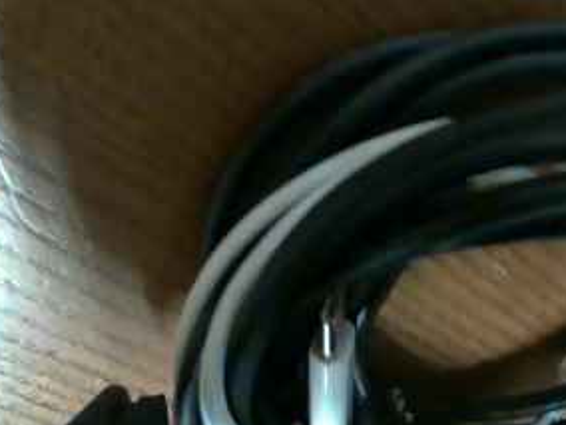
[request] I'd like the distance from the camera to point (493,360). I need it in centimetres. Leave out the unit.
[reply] 14
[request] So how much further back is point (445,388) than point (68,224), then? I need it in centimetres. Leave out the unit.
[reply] 4
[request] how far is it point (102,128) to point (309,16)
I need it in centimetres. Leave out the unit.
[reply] 3
